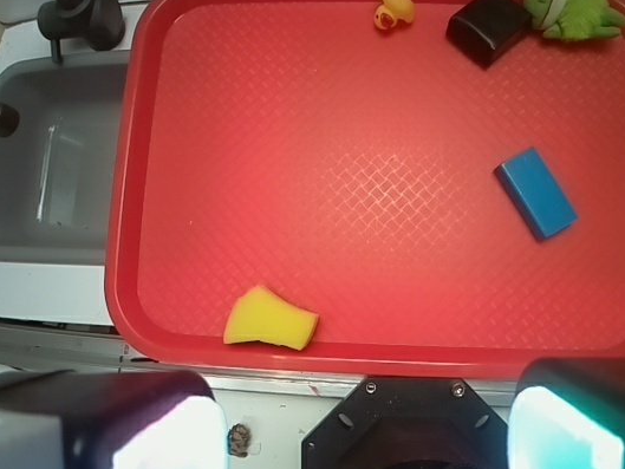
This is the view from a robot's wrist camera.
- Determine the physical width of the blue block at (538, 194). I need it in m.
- I'd put it at 0.033 m.
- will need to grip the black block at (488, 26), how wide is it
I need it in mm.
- About 53 mm, judging by the image.
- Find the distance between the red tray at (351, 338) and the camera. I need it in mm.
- Looks like 283 mm.
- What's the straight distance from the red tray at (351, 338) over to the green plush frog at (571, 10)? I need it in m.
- roughly 0.291 m
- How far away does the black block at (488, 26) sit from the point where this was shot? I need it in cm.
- Estimated at 27.6 cm.
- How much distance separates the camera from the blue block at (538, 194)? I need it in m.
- 0.273 m from the camera.
